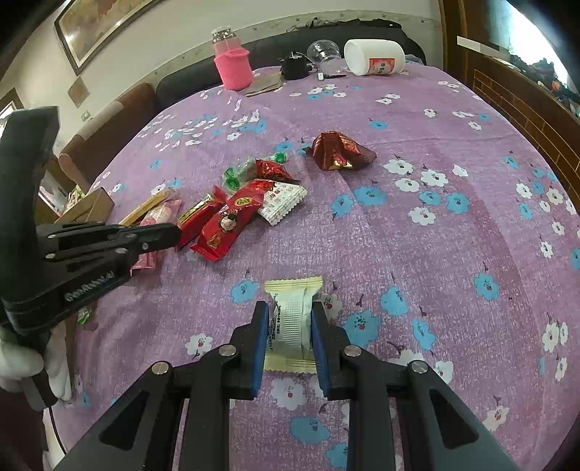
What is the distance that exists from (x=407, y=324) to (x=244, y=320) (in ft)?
0.324

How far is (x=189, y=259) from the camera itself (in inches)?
6.97

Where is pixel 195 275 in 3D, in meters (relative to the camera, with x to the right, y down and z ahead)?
(-0.072, 0.020, 0.166)

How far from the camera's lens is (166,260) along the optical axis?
18.4 cm

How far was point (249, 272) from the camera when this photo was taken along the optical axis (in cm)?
15.6

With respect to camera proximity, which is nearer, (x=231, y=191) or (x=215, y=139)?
(x=231, y=191)

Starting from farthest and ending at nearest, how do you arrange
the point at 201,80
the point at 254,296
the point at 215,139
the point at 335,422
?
the point at 201,80 > the point at 215,139 > the point at 254,296 > the point at 335,422

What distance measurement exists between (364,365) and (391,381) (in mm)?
13

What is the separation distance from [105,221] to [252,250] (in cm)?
28.1

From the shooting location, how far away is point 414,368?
0.064 meters

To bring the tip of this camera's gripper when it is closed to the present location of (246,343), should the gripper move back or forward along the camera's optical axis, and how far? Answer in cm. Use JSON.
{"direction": "back", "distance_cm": 4.3}

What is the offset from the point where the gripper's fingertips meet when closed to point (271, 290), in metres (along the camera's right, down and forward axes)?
(-0.010, -0.013, 0.000)

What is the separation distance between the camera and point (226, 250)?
16.9 cm

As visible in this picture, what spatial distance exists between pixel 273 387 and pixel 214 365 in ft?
0.192

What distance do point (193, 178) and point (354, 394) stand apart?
0.267 metres

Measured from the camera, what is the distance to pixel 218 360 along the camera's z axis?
72mm

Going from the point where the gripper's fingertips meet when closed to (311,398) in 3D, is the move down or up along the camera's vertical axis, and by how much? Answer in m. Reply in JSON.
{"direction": "down", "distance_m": 0.045}

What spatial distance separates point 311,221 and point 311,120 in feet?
0.566

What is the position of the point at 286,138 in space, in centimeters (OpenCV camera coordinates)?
(-0.1, -12.9, 23.5)

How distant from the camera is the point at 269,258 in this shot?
0.517 feet

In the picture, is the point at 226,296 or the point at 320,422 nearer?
the point at 320,422

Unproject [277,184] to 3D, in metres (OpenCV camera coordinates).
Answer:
(-0.008, -0.053, 0.176)

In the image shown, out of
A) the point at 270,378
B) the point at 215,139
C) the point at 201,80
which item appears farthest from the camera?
the point at 201,80

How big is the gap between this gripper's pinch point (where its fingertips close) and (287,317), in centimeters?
1.5

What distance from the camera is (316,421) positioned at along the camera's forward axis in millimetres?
94

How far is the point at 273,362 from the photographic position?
0.109 metres

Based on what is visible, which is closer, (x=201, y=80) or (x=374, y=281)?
(x=374, y=281)
